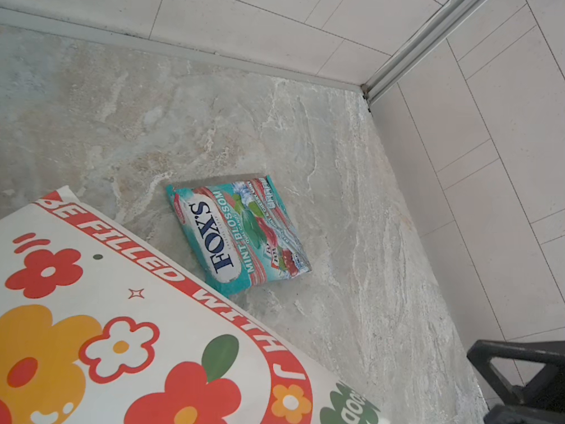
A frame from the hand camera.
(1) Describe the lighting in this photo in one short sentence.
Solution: The scene is lit by soft, fairly even light.
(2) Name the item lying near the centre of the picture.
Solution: It is a packet of Fox's sweets.
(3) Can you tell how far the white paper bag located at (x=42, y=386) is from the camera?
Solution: 17.9cm
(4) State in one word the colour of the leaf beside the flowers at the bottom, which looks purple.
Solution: Green
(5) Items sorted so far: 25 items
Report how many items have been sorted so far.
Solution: 25 items
